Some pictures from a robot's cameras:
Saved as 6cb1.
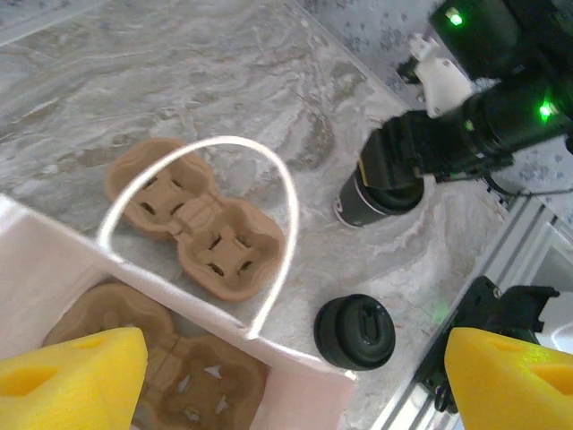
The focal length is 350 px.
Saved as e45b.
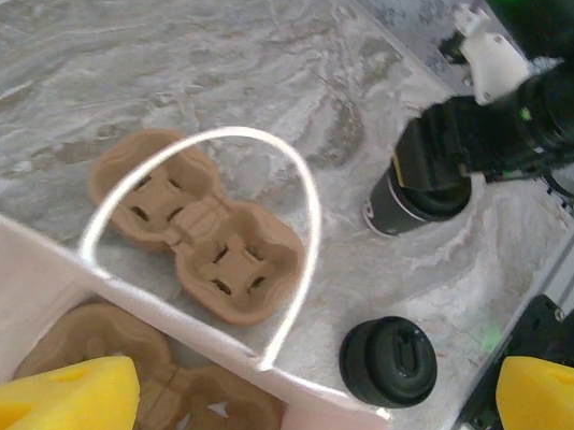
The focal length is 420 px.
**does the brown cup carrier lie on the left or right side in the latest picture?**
left

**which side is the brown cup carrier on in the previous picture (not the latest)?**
left

